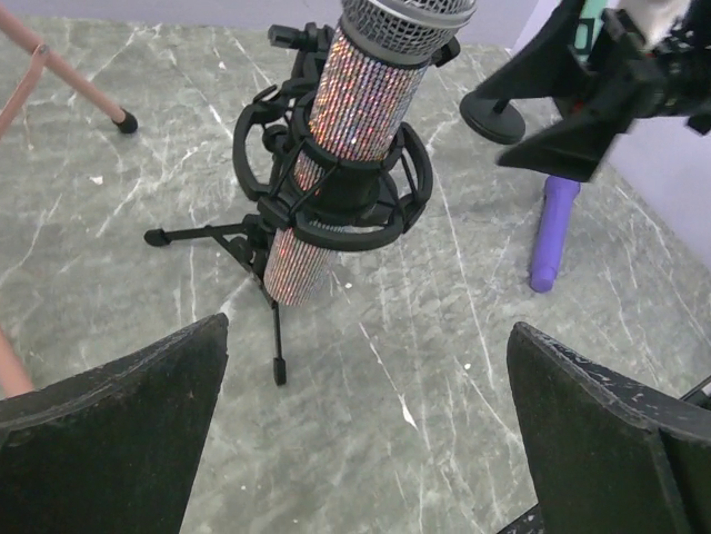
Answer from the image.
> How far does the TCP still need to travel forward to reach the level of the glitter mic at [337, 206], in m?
roughly 0.087 m
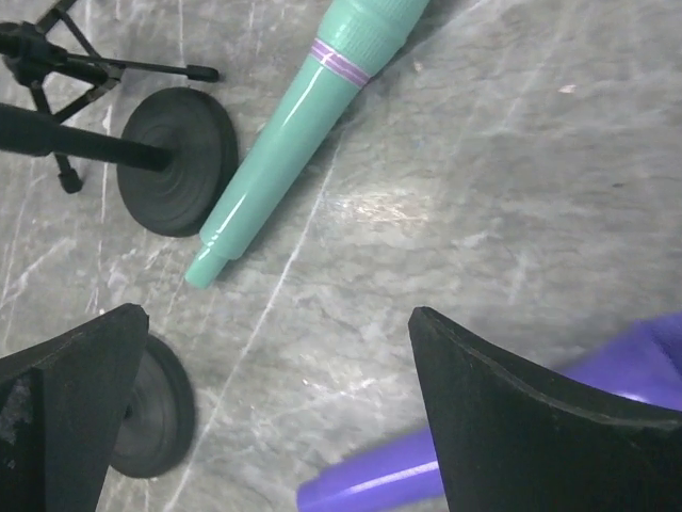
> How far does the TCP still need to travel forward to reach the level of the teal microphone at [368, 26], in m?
roughly 0.156 m
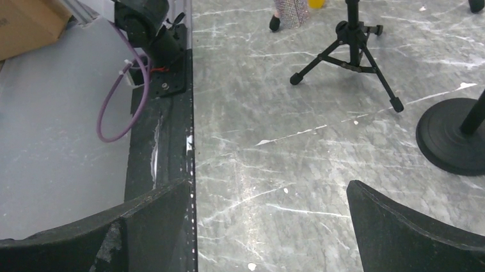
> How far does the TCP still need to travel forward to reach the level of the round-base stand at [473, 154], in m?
roughly 0.130 m
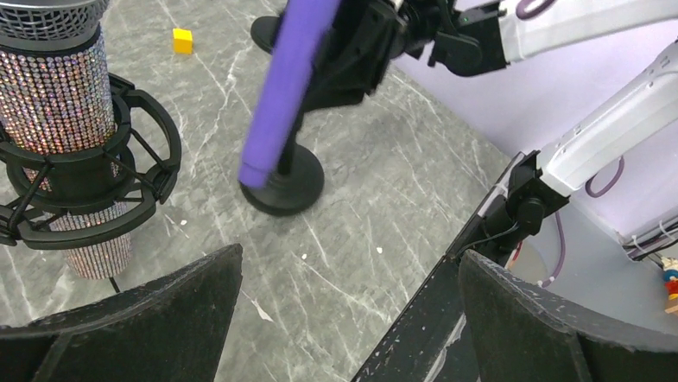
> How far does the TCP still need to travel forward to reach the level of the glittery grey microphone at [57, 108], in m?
roughly 0.035 m
